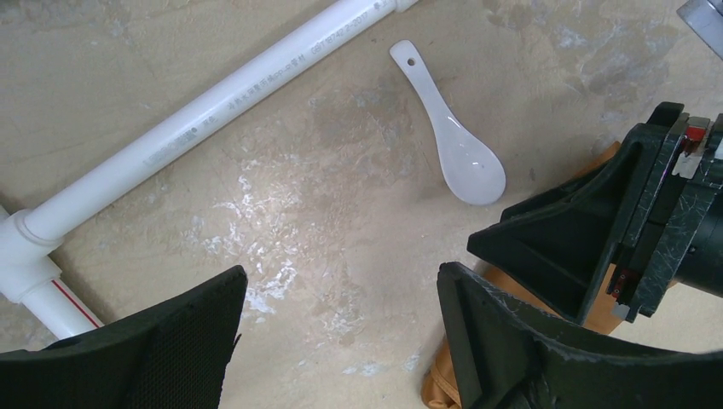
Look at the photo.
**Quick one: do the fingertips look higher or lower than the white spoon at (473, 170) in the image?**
Lower.

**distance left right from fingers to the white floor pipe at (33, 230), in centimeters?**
Left by 22.2 cm.

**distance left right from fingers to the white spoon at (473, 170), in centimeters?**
Right by 9.2 cm.

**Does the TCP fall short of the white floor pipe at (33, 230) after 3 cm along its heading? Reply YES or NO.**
YES.

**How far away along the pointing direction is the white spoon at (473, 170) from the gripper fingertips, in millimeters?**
135 mm.

